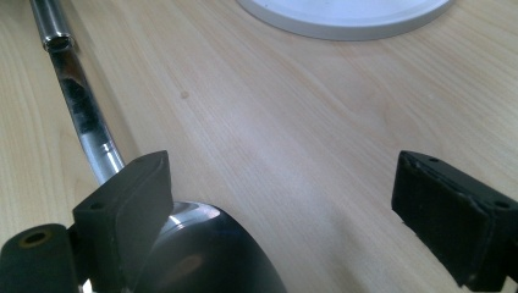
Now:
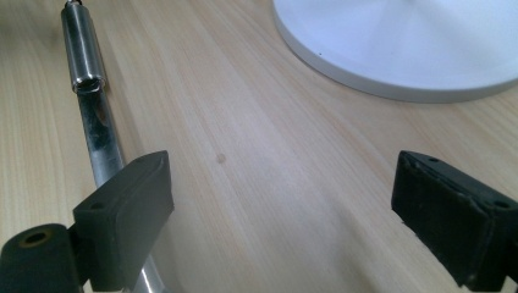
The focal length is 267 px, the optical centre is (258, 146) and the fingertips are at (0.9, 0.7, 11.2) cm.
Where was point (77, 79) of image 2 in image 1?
[46, 38]
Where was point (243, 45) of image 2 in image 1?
[201, 7]
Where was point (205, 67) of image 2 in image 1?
[168, 27]
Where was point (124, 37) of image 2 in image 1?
[88, 4]
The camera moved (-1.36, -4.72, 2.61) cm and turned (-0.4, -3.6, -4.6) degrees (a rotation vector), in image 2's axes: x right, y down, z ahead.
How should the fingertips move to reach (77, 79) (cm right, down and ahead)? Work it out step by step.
In image 1: (46, 38)
Lens distortion: small
Without the rotation = (46, 38) rotated by (0.4, 3.6, 4.6) degrees = (80, 25)
Shift in y = 25 − 79 = -54 px
Pixels from centre = 25 − 146 = -121 px
Depth = (focal length × move down − pixels from centre × move ahead) ÷ shift = (267 × (-4.72) − (-121) × 2.61) ÷ (-54) = (-1260.24 − (-315.81)) ÷ (-54) = -944.43 ÷ (-54) = 17.5 cm
Right of the camera = (x − centre x) × depth ÷ focal length = (77 − 258) × 17.5 ÷ 267 = -11.9 cm
Down from the camera = (y − centre y) × depth ÷ focal length = (79 − 146) × 17.5 ÷ 267 = -4.4 cm
Offset = (right, down, depth) − fingertips = (-11.9, -4.4, 17.5) − (0.9, 0.7, 11.2) = (-12.8, -5.1, 6.3) cm
If I closed now, would that point be between the fingertips? no
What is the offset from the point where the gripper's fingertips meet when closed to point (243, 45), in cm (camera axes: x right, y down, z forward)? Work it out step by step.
In image 1: (201, 7)
Lens distortion: small
Without the rotation = (201, 7) rotated by (0.4, 3.6, 4.6) degrees = (229, 3)
Shift in y = 3 − 45 = -42 px
Pixels from centre = 3 − 146 = -143 px
Depth = (focal length × move down − pixels from centre × move ahead) ÷ shift = (267 × (-4.72) − (-143) × 2.61) ÷ (-42) = (-1260.24 − (-373.23)) ÷ (-42) = -887.01 ÷ (-42) = 21.1 cm
Right of the camera = (x − centre x) × depth ÷ focal length = (243 − 258) × 21.1 ÷ 267 = -1.2 cm
Down from the camera = (y − centre y) × depth ÷ focal length = (45 − 146) × 21.1 ÷ 267 = -8.0 cm
Offset = (right, down, depth) − fingertips = (-1.2, -8.0, 21.1) − (0.9, 0.7, 11.2) = (-2.1, -8.7, 9.9) cm
If I closed now, would that point be between the fingertips? no
